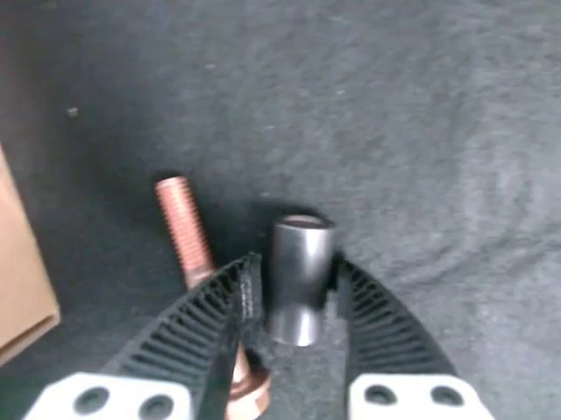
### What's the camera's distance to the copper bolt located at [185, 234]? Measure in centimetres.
12.9

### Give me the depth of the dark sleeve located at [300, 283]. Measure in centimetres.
12.0

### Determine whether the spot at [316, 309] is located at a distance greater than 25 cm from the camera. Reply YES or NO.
NO

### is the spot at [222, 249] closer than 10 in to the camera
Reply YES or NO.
YES

